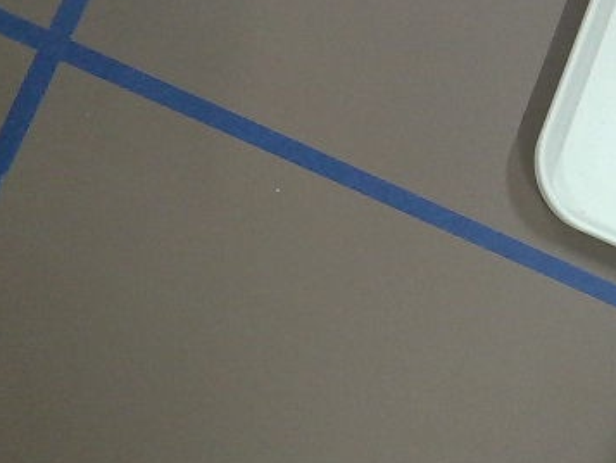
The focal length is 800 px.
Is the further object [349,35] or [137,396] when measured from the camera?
[349,35]

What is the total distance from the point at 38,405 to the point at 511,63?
264 mm

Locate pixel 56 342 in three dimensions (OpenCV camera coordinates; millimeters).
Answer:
(-106, 47, 344)

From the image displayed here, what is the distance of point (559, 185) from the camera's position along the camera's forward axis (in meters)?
0.37

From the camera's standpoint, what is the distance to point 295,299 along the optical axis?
14.12 inches

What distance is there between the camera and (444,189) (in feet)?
1.23

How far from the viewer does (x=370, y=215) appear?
36.8cm

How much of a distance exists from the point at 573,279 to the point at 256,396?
6.27 inches

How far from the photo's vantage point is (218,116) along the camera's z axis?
36.6 cm

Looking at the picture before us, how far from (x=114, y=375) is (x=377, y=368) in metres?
0.11

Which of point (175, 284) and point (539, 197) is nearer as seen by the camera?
point (175, 284)

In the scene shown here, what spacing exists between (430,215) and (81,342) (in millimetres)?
164

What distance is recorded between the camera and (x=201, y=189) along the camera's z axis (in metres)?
0.36

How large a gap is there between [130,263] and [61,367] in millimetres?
52

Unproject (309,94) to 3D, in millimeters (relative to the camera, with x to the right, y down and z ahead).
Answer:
(1, -63, 372)

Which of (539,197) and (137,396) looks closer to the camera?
(137,396)

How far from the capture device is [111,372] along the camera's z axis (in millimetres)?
345

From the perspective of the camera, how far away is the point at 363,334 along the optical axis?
0.36 metres

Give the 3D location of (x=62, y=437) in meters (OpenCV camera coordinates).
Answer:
(-0.103, 0.087, 0.339)

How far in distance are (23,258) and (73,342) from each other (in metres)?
0.04

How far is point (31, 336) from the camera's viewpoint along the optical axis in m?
0.34
